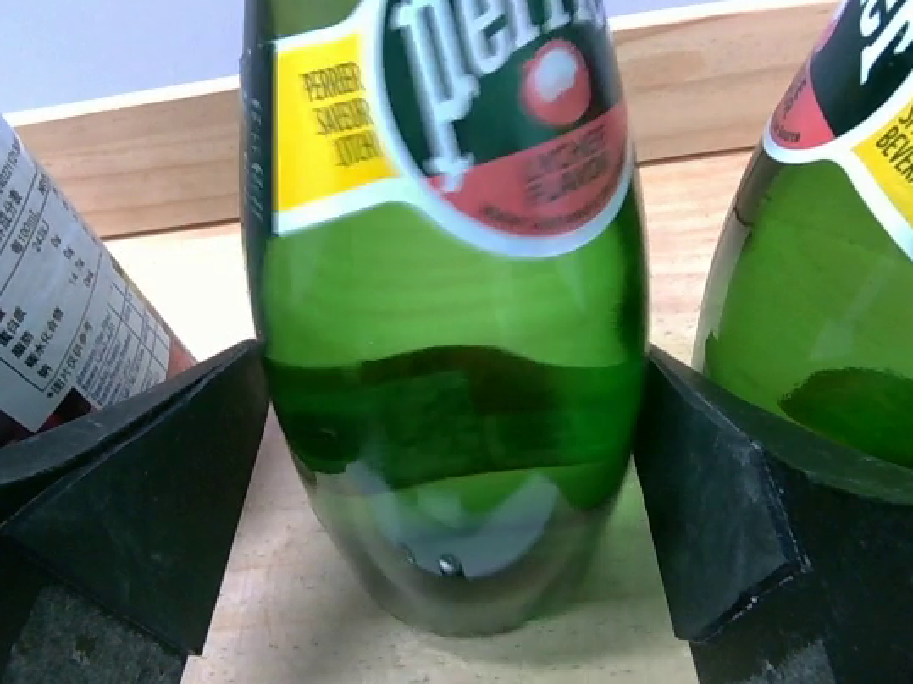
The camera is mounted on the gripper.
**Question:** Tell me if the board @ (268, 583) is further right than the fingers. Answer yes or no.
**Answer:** no

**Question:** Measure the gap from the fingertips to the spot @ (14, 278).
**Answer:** 83 mm

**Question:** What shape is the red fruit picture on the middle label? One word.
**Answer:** Round

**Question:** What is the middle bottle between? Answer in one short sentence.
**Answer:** The middle bottle is between the two dark gripper fingers.

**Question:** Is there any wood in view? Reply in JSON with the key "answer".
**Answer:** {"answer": "yes"}

